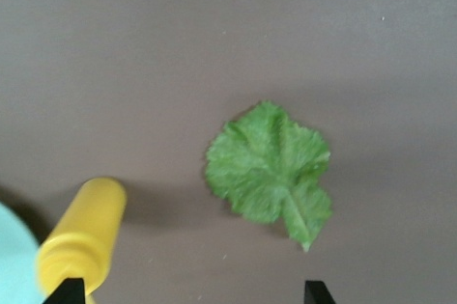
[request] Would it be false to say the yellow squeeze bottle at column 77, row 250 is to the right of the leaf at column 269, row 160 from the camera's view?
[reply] yes
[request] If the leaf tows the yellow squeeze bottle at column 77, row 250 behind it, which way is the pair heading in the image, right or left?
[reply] right
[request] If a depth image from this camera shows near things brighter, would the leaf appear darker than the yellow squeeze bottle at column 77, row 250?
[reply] yes
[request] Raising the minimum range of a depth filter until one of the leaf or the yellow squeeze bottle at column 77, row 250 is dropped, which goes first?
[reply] the yellow squeeze bottle
